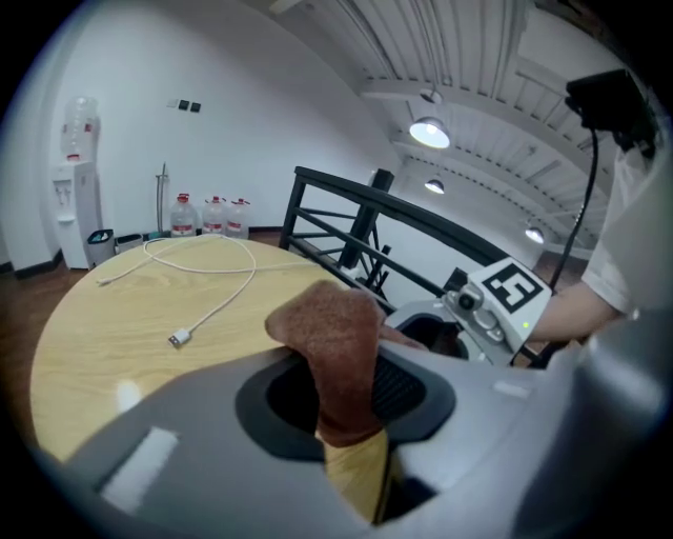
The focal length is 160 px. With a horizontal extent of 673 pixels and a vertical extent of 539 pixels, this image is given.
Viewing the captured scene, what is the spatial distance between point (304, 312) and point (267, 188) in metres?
2.173

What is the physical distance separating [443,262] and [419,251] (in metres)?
0.715

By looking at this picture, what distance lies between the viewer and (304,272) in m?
0.388

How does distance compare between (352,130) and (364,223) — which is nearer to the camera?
(364,223)

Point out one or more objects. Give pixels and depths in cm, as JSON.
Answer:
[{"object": "cloth", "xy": [334, 353], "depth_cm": 6.9}]

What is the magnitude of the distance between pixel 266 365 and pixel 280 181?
7.459 ft

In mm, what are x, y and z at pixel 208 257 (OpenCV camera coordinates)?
(-283, -12, 293)

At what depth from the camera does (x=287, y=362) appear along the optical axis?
0.069 m

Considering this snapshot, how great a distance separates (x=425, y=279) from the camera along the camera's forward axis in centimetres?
52.2

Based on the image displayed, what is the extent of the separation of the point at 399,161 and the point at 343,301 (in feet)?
17.789

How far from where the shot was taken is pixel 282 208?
2152mm

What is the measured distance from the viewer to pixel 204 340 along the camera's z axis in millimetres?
157

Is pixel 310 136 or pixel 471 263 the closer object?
pixel 310 136

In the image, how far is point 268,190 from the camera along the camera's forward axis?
72.39 inches

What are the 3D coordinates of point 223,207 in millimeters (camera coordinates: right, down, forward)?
(-1215, -584, 1426)

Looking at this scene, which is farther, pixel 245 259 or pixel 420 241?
pixel 420 241

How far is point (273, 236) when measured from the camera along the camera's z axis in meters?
2.239

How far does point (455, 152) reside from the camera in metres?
2.637
